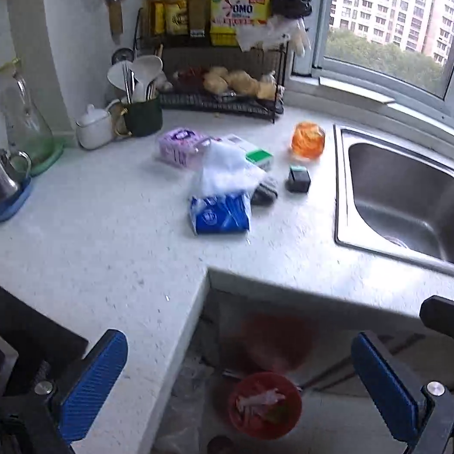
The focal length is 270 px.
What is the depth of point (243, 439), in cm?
78.9
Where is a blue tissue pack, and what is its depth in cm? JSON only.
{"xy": [219, 213], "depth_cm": 34.6}
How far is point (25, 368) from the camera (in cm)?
21.5
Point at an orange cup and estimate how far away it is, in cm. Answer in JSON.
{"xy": [308, 140], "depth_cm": 43.6}
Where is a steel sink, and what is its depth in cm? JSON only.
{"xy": [406, 206], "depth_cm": 64.8}
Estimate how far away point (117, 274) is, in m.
0.31
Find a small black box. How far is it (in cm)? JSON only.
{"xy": [298, 179], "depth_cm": 39.4}
